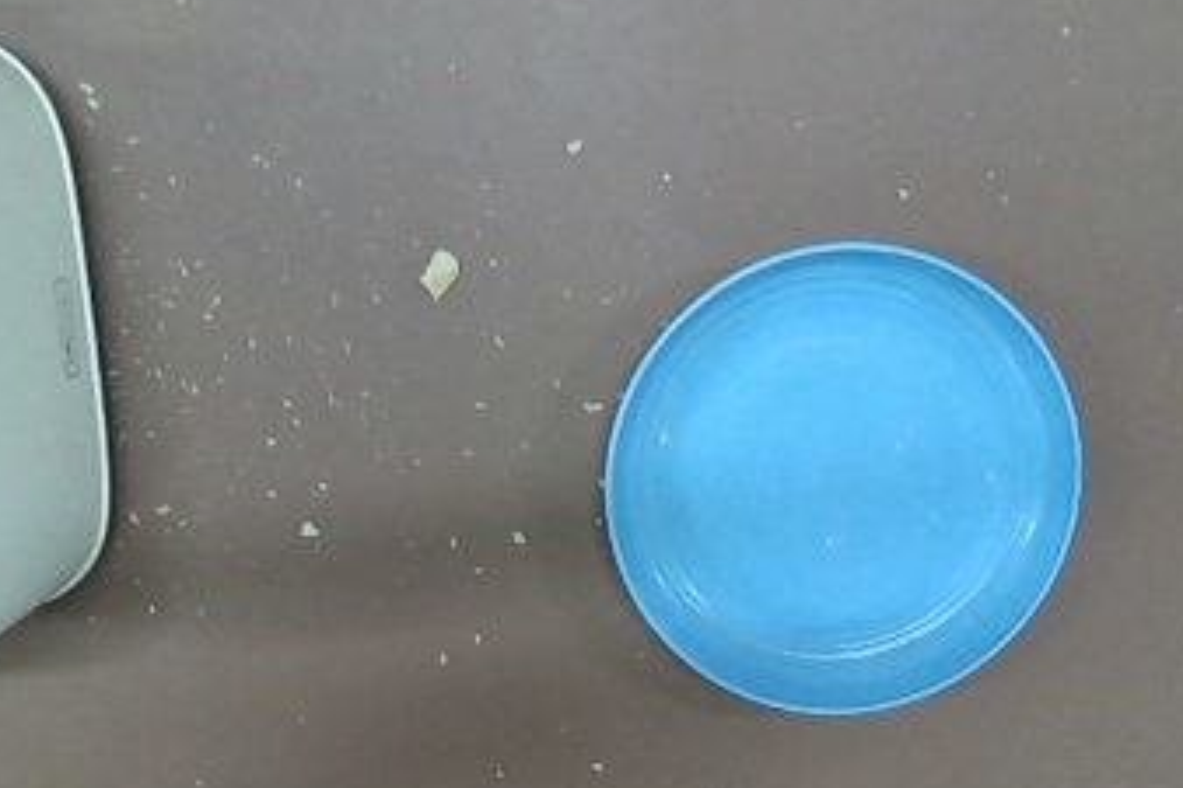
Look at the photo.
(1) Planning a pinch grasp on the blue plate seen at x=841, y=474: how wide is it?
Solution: About 199 mm.
